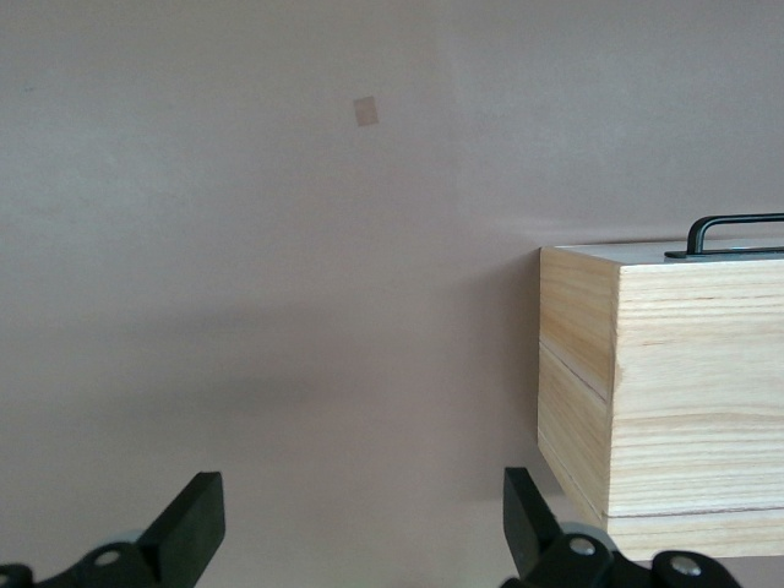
Is the box at (x=685, y=404) less than 60 cm away from the gripper tips or not? yes
